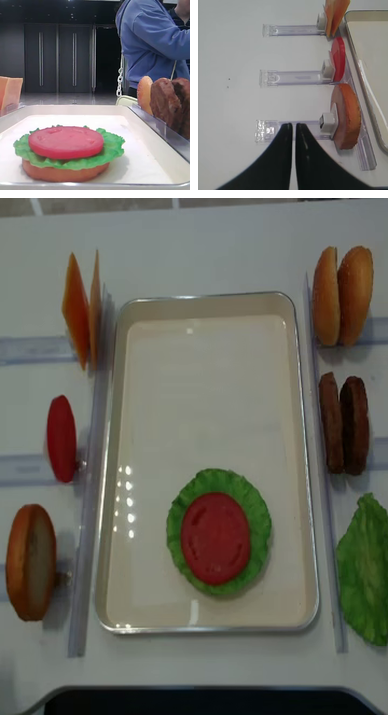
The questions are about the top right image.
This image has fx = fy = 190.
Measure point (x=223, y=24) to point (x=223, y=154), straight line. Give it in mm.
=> 317 mm
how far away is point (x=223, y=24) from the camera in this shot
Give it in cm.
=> 46.9 cm
